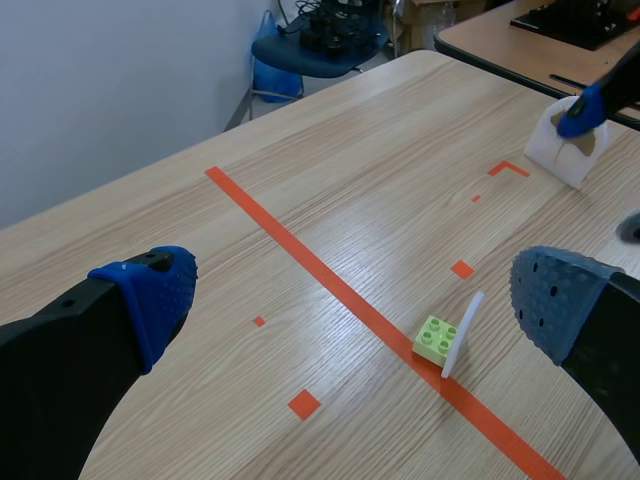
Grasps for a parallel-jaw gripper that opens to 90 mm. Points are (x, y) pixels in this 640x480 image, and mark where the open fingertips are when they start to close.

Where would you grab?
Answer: [[417, 313], [473, 341]]

